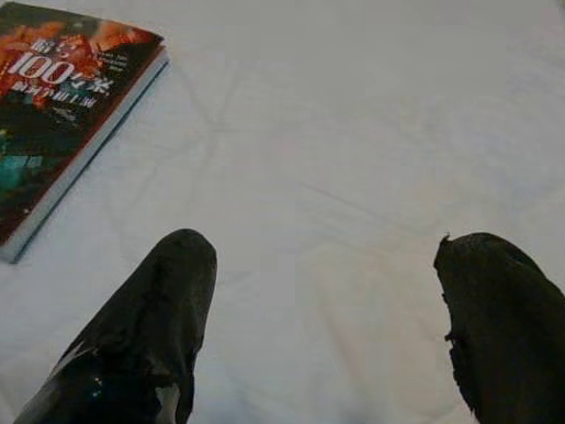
pixel <512, 96> camera distance: 16.0 inches.
viewer distance to pixel <145, 151>: 12.5 inches.
estimated depth of pixel <48, 7>: 15.9 inches.
sensor-to-pixel <408, 242> distance: 11.8 inches.
more distant of pixel <296, 19> / pixel <352, 157>: Pixel <296, 19>.
pixel <48, 7> → pixel <408, 242> length: 14.8 inches.
pixel <326, 254> depth estimate: 11.3 inches.
d(pixel <352, 157>, pixel <326, 254>): 3.5 inches.
